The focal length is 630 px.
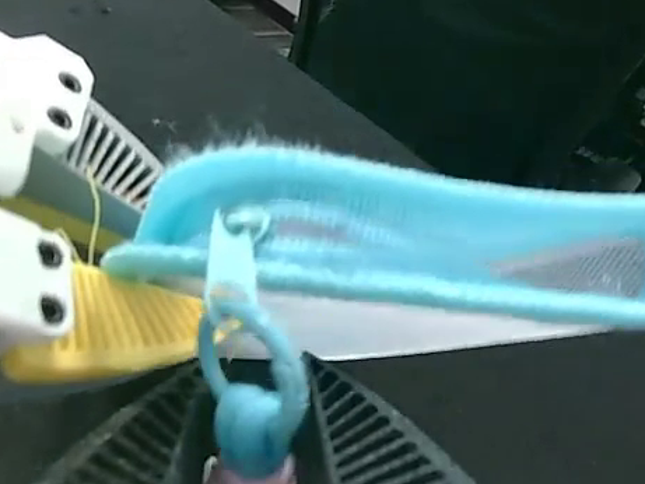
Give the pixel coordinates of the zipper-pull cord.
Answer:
[249,416]

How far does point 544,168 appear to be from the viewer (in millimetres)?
780

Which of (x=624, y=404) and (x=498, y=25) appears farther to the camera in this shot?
(x=498, y=25)

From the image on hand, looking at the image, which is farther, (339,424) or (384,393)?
(384,393)

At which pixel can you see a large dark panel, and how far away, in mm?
[472, 45], 724 mm

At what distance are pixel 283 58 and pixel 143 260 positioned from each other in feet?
1.52

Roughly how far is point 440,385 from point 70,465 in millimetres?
253

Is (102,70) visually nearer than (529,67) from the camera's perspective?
Yes

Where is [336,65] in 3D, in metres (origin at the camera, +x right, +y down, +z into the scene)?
(0.018, -0.231, 0.839)

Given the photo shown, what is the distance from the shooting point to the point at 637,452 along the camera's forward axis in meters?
0.34

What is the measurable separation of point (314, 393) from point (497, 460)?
21.5 centimetres

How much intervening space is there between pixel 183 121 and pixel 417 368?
23.5 centimetres

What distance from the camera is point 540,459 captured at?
1.010ft

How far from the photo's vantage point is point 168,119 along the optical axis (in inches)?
16.98

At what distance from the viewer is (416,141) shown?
2.753 ft

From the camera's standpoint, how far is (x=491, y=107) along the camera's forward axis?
29.59 inches

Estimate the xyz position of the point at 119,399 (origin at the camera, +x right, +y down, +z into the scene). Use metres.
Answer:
(-0.087, 0.068, 0.265)

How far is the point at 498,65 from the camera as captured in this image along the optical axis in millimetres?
719

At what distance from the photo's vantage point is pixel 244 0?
257.6 cm
